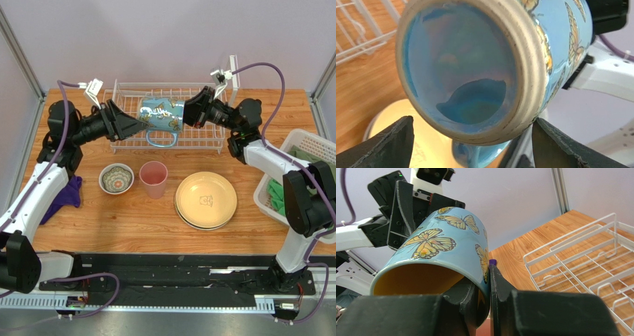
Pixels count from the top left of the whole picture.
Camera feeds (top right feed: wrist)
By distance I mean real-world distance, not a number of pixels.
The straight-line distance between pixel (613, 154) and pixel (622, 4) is 30.3 centimeters.
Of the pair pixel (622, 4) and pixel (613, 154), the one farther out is pixel (613, 154).
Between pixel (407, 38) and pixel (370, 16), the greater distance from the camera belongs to pixel (370, 16).
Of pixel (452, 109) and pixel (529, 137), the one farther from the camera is pixel (529, 137).
